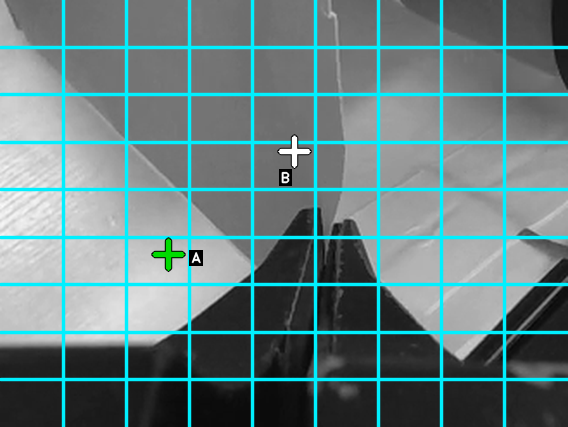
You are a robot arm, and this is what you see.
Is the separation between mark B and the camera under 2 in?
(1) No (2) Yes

1

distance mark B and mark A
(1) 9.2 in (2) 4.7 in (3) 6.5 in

1

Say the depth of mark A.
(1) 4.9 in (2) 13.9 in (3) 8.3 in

2

